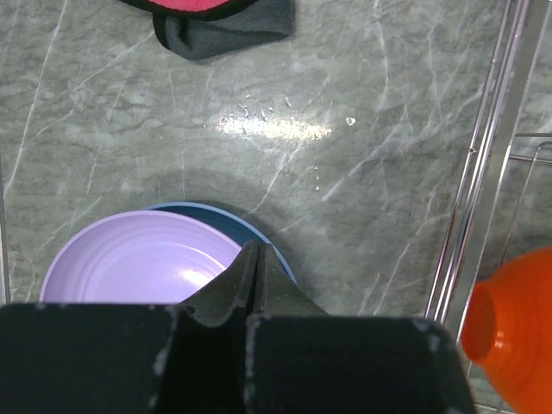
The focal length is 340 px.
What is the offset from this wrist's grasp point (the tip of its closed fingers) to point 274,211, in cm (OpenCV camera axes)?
(0.6, -1.5, 14.0)

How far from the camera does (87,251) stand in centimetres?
26.0

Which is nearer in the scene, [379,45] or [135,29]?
[379,45]

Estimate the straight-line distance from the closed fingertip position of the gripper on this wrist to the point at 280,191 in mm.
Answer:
140

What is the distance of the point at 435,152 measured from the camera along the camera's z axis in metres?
0.26

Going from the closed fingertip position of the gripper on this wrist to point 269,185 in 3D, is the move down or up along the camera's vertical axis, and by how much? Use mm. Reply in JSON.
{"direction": "up", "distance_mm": 38}

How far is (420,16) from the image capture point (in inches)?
9.68

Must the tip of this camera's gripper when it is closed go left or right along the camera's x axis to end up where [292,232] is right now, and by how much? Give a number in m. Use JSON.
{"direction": "right", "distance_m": 0.021}

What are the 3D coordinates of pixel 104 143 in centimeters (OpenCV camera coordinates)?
(-15.4, -5.9, 30.3)

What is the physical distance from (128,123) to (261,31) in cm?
14.0

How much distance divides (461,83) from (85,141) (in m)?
0.32

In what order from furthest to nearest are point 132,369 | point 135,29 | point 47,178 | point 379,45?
point 47,178 > point 135,29 > point 379,45 > point 132,369

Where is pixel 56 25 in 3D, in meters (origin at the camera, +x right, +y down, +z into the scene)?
(-0.190, -0.160, 0.291)

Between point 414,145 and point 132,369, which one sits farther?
point 414,145

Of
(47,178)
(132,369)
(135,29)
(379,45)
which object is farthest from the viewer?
(47,178)

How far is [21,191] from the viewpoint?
1.068 ft

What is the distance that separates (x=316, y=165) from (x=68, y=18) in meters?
0.25

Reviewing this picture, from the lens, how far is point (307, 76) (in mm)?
266

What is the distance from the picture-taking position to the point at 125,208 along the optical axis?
12.24 inches

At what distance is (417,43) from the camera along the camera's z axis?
9.82 inches

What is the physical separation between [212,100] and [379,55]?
137 mm

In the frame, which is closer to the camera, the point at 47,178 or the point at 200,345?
the point at 200,345

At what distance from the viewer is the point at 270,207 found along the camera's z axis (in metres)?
0.29

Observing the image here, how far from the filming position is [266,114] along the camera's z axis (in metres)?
0.28

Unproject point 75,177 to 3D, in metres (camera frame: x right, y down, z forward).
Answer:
(-0.187, -0.030, 0.313)

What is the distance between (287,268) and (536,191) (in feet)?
0.65

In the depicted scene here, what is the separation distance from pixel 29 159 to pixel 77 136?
0.189 feet
